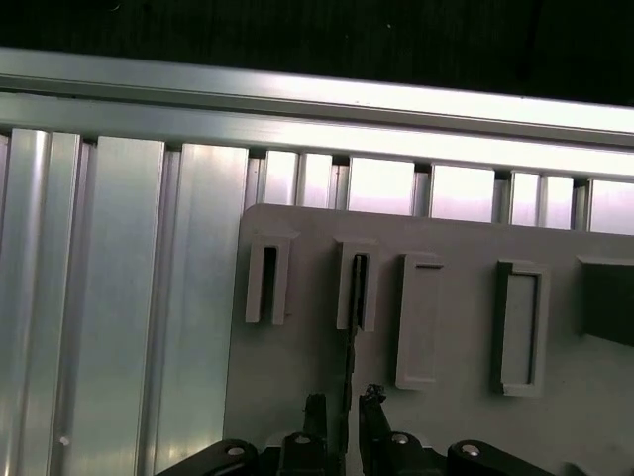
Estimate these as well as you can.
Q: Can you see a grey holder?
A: Yes
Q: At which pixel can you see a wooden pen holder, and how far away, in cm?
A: No wooden pen holder in this image
